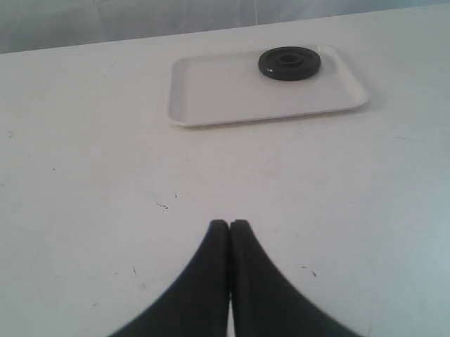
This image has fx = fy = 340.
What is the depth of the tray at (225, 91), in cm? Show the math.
True size ≈ 25.5 cm
Opposite edges: (170, 93), (354, 76)
Size in the image = sqrt((354 - 170)^2 + (93 - 76)^2) = 185 px
Depth = focal length * true size / size in the image = 340 * 25.5 / 185 = 46.9 cm
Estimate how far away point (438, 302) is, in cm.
24.7
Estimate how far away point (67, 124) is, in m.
0.456
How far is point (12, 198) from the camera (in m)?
0.360
